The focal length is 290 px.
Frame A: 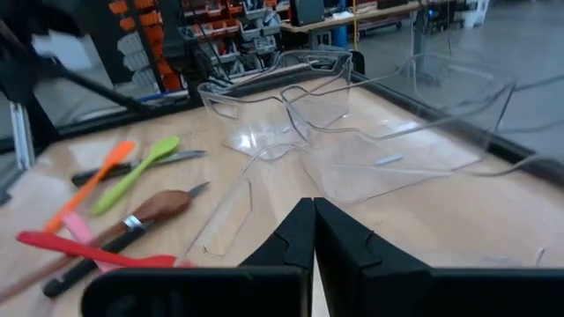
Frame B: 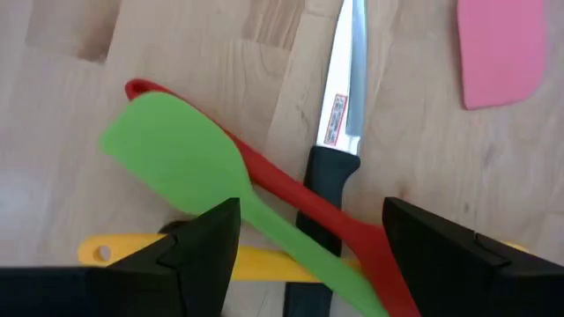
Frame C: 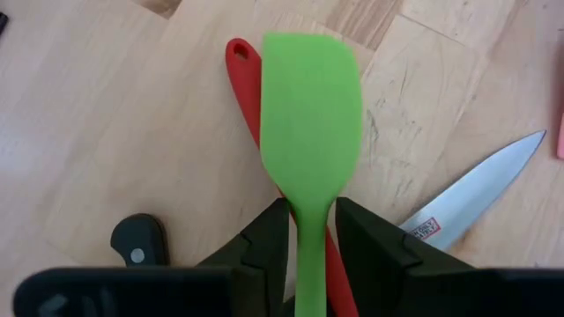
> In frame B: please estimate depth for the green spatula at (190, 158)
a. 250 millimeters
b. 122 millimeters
b
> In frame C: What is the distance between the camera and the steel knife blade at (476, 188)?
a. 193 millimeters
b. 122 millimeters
b
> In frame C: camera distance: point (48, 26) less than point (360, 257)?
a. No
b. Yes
a
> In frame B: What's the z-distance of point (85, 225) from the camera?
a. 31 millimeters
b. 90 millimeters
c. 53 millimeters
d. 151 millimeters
d
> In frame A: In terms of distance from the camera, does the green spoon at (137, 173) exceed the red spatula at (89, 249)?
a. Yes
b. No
a
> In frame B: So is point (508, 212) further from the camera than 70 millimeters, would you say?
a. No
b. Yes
b
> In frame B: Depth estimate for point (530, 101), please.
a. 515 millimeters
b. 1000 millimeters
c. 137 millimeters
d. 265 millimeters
c
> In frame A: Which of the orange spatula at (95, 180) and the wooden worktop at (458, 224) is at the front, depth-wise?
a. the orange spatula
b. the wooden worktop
b
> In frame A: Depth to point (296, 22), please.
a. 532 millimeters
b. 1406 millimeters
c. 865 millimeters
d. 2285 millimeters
d
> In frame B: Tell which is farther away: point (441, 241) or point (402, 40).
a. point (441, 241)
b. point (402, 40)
b
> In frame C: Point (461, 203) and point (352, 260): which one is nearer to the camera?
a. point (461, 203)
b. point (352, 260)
b
